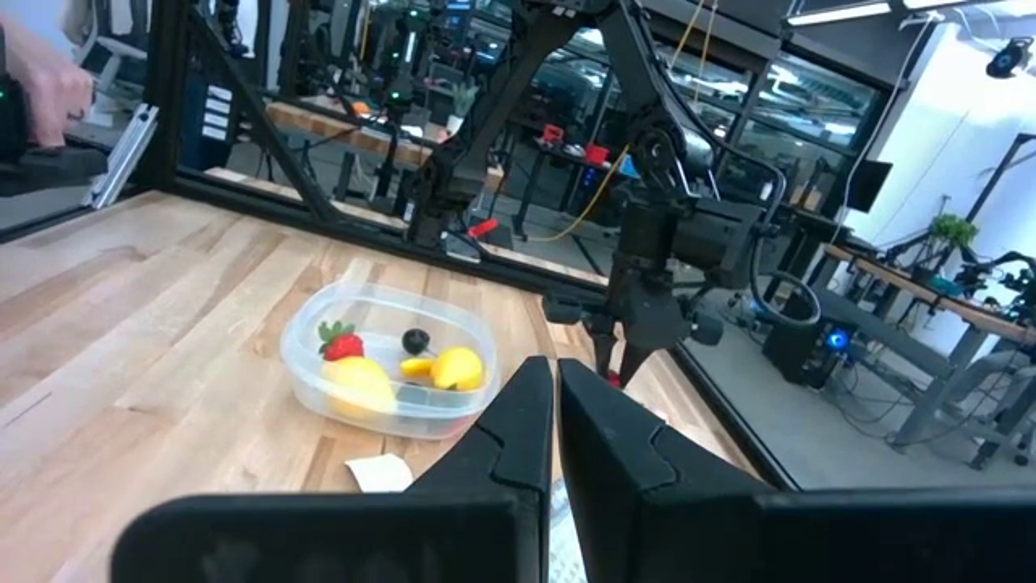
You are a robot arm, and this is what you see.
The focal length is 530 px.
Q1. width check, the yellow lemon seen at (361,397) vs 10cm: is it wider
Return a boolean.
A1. false

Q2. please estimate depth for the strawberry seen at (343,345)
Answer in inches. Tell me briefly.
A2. From the viewpoint of this photo, the strawberry seen at (343,345) is 16.5in away.

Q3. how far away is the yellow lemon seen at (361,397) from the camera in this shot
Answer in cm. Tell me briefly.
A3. The yellow lemon seen at (361,397) is at a depth of 37.2cm.

